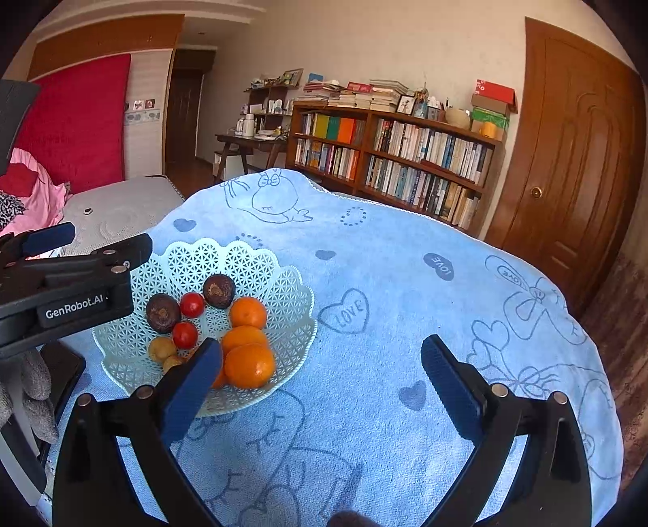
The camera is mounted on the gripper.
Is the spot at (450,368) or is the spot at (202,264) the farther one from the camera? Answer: The spot at (202,264)
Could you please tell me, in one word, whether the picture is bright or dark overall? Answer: Bright
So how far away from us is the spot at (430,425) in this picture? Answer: 18.4 cm
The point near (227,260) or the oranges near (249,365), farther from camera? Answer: The point near (227,260)
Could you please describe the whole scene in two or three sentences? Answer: The photo shows a room where a light-coloured openwork bowl holding orange fruit, dark brown round items and small red ones rests on a blue blanket printed with hearts and cartoon drawings. Black gripper parts reach in from the left and the bottom of the view. In the background there are a wooden bookcase full of books, a brown wooden door, and a bed-like surface beside a red panel.
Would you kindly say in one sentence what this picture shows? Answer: A pale lattice bowl of fruit and small red round items sits on a blue patterned blanket, with black gripper parts in the foreground and a bookshelf behind.
